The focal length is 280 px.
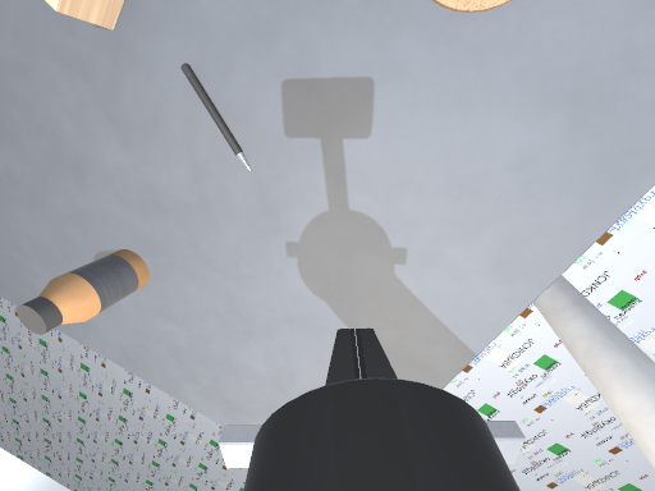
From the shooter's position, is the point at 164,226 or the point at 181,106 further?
the point at 164,226

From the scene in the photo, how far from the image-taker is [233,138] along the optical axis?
0.771ft

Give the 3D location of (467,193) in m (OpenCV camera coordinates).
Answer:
(0.104, -0.039, 0.212)

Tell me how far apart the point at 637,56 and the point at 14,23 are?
0.47 m

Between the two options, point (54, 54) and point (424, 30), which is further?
point (54, 54)

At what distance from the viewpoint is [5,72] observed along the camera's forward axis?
271mm

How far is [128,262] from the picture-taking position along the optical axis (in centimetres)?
30.4

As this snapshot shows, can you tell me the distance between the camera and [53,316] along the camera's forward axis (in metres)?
0.24

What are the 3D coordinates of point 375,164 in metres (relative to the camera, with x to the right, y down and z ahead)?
(0.037, -0.063, 0.220)

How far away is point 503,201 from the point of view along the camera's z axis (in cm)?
20.8

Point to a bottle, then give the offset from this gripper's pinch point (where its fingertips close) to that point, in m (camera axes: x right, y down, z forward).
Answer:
(85, 292), offset (-0.235, 0.001, 0.123)

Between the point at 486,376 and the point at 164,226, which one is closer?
the point at 164,226

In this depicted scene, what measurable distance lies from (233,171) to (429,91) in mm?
168

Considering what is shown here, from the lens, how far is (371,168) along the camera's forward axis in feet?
0.73

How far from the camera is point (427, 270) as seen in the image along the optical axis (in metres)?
0.24

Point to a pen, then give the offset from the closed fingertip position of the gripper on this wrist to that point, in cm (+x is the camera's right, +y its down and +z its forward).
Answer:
(214,113), offset (-10.4, -14.8, 9.2)

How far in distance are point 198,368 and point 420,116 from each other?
37.8 centimetres

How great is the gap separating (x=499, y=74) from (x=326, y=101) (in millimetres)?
114

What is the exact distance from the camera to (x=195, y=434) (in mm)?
2019
